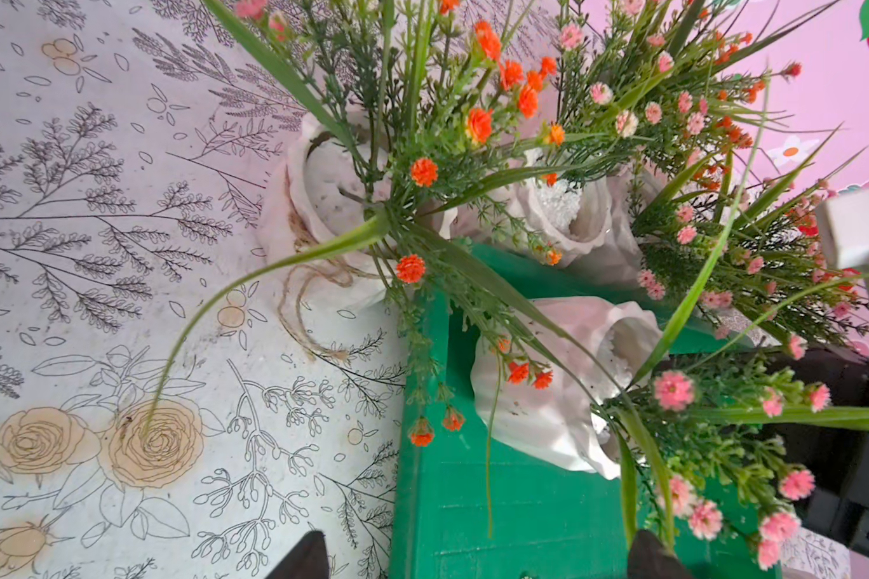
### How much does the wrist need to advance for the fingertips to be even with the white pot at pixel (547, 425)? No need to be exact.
11 cm

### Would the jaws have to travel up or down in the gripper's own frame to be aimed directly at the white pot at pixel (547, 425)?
down

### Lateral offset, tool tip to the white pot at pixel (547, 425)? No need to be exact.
right 3 cm

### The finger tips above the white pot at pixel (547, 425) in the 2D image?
no

